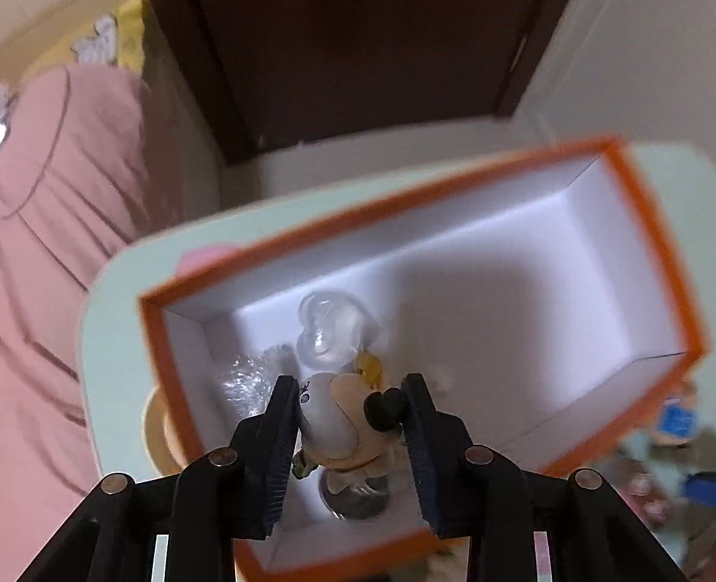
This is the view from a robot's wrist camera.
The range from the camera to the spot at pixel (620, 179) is 0.157 m.
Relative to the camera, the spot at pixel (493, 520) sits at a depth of 0.064 m.
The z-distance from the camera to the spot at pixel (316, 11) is 0.508 m.
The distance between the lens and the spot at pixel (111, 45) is 0.360 m.
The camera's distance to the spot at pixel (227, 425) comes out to 0.156 m.
